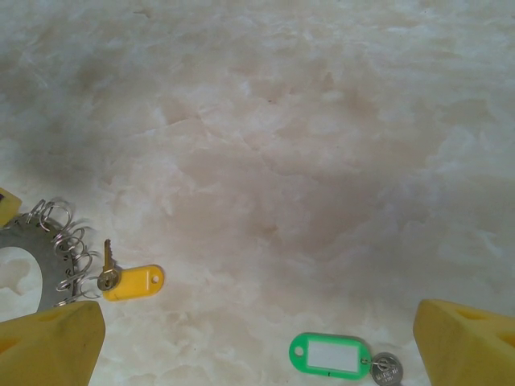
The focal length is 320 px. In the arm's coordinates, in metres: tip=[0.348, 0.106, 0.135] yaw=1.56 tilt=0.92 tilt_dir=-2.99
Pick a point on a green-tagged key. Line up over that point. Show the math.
Green-tagged key: pixel (319, 354)
Spot straight below the gripper: (296, 334)
Error right in the image ≈ 0.014 m
Error up in the image ≈ -0.012 m
Image right, in the arm's axes = (cos(yaw), sin(yaw)) = (cos(1.56), sin(1.56)) = (0.011, 1.000)
Image up, in the arm's axes = (-sin(yaw), cos(yaw)) = (-1.000, 0.011)
Move = error right × image right + error up × image up = 0.014 × (0.011, 1.000) + (-0.012) × (-1.000, 0.011) = (0.012, 0.014) m
Goal = tip + move = (0.348, 0.106) + (0.012, 0.014) = (0.360, 0.120) m
Length of the move = √(0.012² + 0.014²) = 0.018 m
Already lined up (within 0.02 m)? 0.018 < 0.02, so yes
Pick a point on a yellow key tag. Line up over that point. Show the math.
Yellow key tag: pixel (140, 281)
Spot straight below the gripper: (296, 334)
Error right in the image ≈ -0.113 m
Error up in the image ≈ 0.037 m
Image right, in the arm's axes = (cos(yaw), sin(yaw)) = (cos(1.56), sin(1.56)) = (0.011, 1.000)
Image up, in the arm's axes = (-sin(yaw), cos(yaw)) = (-1.000, 0.011)
Move = error right × image right + error up × image up = -0.113 × (0.011, 1.000) + 0.037 × (-1.000, 0.011) = (-0.038, -0.113) m
Goal = tip + move = (0.348, 0.106) + (-0.038, -0.113) = (0.310, -0.007) m
Length of the move = √((-0.038)² + (-0.113)²) = 0.119 m
Already lined up (within 0.02 m)? 0.119 ≥ 0.02, so no
